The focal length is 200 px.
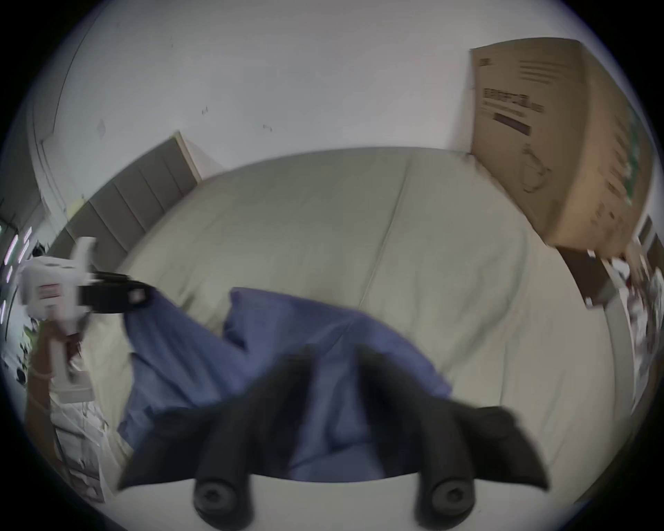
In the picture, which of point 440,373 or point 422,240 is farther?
point 422,240

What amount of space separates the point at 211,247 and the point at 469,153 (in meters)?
1.02

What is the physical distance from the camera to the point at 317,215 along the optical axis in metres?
0.42

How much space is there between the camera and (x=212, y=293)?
0.32 m

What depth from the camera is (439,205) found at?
38.5 centimetres

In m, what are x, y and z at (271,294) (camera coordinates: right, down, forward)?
(-0.093, 0.044, 0.291)

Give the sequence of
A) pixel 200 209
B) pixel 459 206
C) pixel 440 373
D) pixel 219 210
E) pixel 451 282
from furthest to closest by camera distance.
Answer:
pixel 200 209, pixel 219 210, pixel 459 206, pixel 451 282, pixel 440 373

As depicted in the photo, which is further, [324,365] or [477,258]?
[477,258]

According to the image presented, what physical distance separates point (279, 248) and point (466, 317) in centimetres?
33.7

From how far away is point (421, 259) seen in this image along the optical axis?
295mm

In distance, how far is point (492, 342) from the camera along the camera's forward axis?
0.18m

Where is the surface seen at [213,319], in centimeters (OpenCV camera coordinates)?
(-19.8, 8.9, 28.3)

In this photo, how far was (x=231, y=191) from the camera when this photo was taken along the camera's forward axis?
26.08 inches

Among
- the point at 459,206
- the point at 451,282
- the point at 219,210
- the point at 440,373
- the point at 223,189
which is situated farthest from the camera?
the point at 223,189

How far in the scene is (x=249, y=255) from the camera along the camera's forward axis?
0.37 metres

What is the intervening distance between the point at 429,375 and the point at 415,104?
888 millimetres

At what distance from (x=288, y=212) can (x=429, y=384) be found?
0.44 m

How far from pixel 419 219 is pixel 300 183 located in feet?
1.23

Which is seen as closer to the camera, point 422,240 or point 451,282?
point 451,282

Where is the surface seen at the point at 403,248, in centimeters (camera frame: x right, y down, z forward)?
(12.2, -3.0, 31.8)

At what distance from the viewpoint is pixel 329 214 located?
418 mm

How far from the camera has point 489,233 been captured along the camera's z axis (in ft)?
1.01

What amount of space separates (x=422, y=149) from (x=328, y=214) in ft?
1.94
